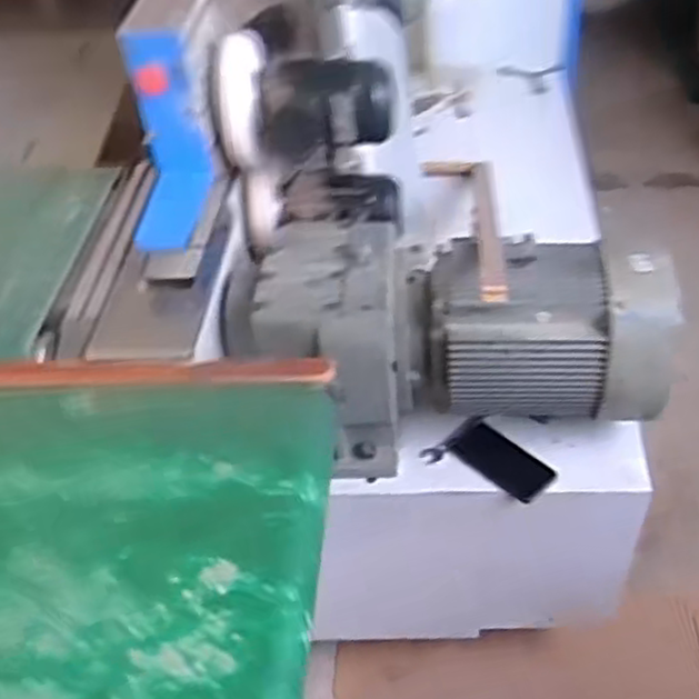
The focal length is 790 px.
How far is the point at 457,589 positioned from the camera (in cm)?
162.3

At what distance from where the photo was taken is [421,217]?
6.048 feet

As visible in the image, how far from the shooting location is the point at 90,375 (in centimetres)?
108.8

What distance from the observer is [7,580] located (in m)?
0.836

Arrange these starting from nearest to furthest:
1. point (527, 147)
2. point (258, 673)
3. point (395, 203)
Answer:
point (258, 673)
point (395, 203)
point (527, 147)

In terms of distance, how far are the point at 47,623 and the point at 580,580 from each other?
111.7 cm

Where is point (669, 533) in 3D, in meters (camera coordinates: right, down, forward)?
(0.865, 0.494, 1.976)

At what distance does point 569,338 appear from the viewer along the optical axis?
1.198 meters

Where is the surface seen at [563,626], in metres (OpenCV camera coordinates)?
(0.483, 0.620, 1.644)

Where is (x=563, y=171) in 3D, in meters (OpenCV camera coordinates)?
(0.606, -0.476, 2.233)

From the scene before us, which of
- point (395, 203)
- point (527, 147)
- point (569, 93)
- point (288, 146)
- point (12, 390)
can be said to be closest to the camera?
point (12, 390)

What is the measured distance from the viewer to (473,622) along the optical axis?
1.657m

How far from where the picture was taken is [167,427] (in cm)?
99.0

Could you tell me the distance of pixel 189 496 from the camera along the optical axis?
0.905 m

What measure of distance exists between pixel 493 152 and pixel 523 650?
148.5 centimetres

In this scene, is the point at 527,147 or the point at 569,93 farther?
the point at 569,93

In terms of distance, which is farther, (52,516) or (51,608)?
(52,516)

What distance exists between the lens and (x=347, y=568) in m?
1.636

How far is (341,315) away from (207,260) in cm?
23.7

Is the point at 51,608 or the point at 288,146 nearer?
the point at 51,608

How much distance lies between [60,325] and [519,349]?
2.178 feet

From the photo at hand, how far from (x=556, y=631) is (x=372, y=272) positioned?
96.0cm

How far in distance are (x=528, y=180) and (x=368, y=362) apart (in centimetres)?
129.4
